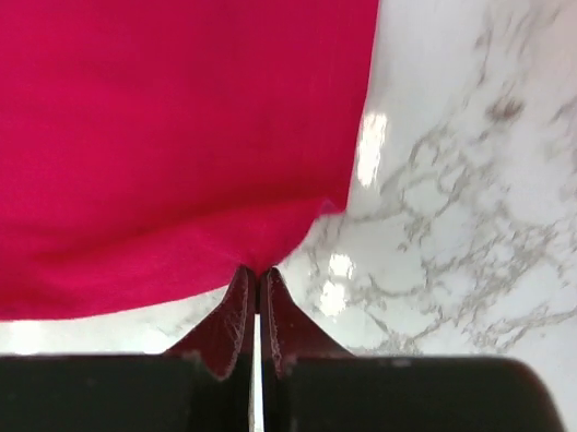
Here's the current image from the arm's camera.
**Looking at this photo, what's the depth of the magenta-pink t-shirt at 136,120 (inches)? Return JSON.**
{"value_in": 6.4}

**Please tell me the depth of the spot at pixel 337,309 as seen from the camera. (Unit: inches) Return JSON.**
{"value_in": 7.6}

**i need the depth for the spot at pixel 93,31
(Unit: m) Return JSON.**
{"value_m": 0.151}

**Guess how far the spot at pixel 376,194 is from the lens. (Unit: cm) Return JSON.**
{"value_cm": 17.3}

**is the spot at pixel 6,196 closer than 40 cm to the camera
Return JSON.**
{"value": true}

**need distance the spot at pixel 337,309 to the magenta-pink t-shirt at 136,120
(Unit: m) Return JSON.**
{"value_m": 0.116}

